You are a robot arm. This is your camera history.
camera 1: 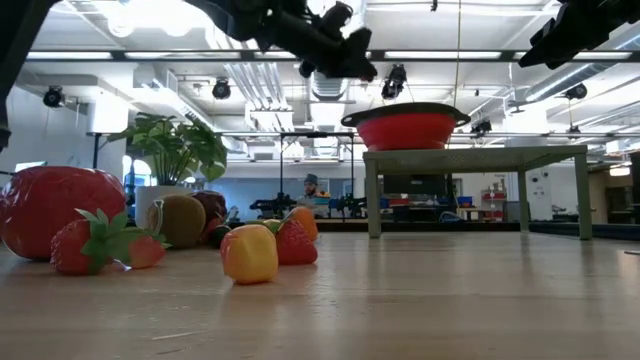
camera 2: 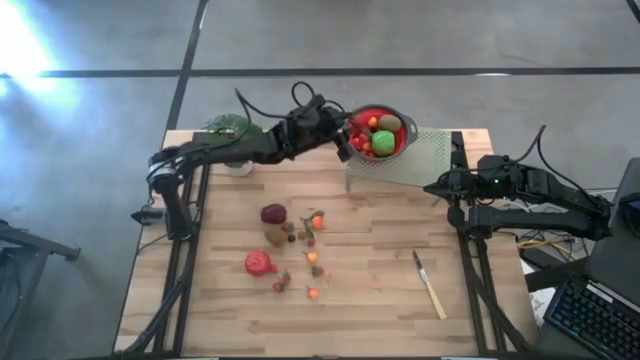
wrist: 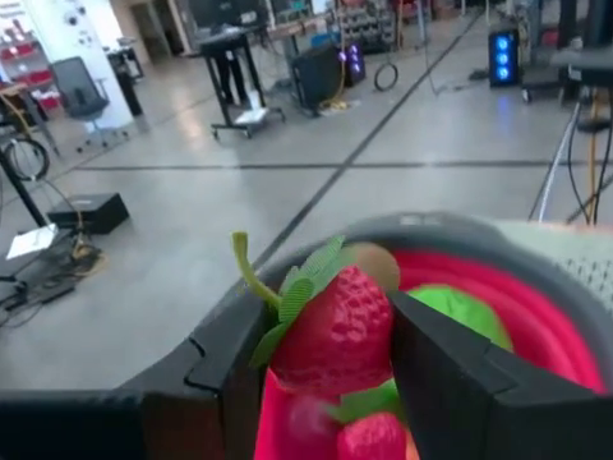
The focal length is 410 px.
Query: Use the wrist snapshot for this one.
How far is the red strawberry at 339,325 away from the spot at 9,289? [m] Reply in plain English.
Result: The segment joining the red strawberry at 339,325 and the spot at 9,289 has a length of 2.88 m.
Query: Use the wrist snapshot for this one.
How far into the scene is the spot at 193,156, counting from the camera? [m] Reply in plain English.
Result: The spot at 193,156 sits 3.79 m from the camera.
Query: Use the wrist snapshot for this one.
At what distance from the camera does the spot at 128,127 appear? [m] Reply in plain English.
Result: The z-distance from the camera to the spot at 128,127 is 5.01 m.
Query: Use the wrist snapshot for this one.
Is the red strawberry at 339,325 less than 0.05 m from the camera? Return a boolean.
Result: false
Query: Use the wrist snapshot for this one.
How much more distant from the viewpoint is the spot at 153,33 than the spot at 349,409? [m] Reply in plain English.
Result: The extra depth of the spot at 153,33 over the spot at 349,409 is 5.25 m.
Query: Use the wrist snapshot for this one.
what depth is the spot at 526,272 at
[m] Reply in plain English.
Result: The z-distance from the camera to the spot at 526,272 is 0.23 m.
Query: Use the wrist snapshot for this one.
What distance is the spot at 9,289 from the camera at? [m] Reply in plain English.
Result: Measured from the camera, the spot at 9,289 is 2.35 m away.
